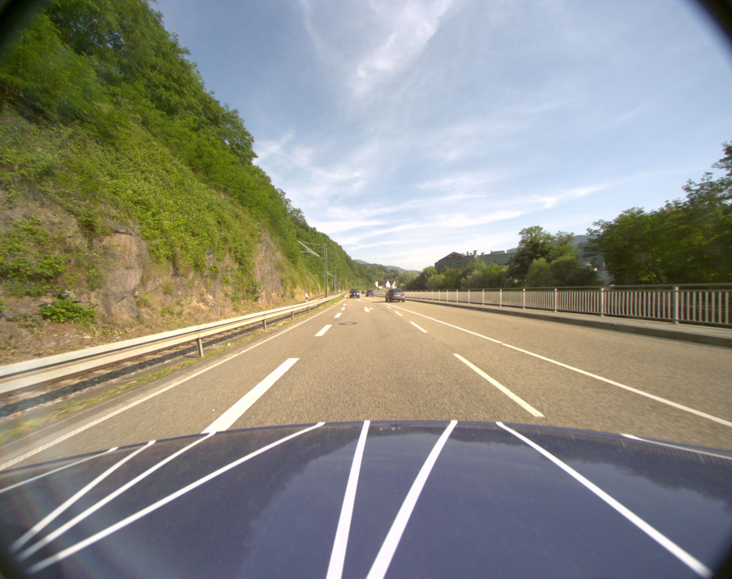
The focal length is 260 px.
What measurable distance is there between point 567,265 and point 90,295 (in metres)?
50.1

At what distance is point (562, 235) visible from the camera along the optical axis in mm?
48637

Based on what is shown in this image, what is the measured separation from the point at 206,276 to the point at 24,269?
9.63m

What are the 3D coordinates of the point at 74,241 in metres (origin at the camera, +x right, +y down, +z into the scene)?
(-10.83, -1.86, 9.50)

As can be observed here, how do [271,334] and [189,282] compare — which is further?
[189,282]

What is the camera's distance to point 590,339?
7.73m

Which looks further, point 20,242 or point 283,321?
point 283,321

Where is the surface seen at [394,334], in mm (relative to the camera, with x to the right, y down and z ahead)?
(990, 1573, 9569)

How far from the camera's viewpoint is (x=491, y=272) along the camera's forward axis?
63.2m

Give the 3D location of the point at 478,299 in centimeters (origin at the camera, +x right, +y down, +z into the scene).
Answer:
(846, 52, 1964)

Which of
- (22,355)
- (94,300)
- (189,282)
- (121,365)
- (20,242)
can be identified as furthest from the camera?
(189,282)

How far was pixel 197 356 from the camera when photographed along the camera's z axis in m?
6.33

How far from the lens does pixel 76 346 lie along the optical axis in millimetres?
8694

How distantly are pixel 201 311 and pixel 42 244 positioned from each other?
767 centimetres

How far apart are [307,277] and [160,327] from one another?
183 feet

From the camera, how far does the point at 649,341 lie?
23.3 ft

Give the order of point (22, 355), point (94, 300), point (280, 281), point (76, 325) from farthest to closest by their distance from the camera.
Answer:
point (280, 281) > point (94, 300) > point (76, 325) > point (22, 355)

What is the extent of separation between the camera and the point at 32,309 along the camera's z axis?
807 centimetres

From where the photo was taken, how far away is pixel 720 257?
27.4 m

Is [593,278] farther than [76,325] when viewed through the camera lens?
Yes

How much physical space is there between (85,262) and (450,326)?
14.4 m

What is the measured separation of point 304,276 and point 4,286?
57.6m

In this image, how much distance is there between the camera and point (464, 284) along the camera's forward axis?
6761 centimetres
